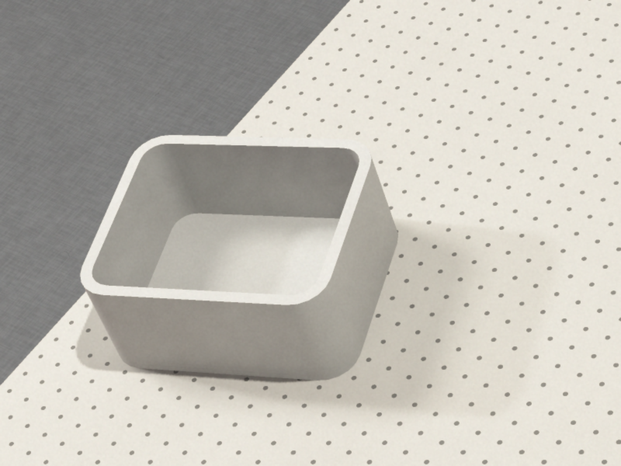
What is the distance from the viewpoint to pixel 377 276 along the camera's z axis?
31.67 inches

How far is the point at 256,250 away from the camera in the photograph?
836 mm

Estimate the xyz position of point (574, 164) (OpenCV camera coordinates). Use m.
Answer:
(0.100, -0.026, 0.826)

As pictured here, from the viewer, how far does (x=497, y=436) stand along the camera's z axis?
749 millimetres

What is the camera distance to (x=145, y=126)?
2.020 metres

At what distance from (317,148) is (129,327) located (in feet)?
0.316

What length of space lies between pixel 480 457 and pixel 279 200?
147mm

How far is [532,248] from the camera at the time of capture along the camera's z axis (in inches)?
31.63

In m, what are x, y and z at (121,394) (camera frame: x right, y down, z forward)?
(-0.070, 0.060, 0.808)

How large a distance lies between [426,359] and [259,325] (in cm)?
6.2

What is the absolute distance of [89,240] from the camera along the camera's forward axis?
193.7 centimetres

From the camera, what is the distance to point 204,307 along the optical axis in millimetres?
773

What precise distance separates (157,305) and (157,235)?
0.070 metres

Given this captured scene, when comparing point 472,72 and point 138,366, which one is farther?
point 472,72

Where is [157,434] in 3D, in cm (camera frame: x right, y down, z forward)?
(-5.6, 7.3, 79.0)

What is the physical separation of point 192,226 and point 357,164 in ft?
0.273

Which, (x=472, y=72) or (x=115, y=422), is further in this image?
(x=472, y=72)

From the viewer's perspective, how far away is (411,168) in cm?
84.8

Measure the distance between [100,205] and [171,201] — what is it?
1.121 metres

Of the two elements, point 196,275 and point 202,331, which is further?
point 196,275

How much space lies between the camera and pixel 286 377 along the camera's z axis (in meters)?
0.792
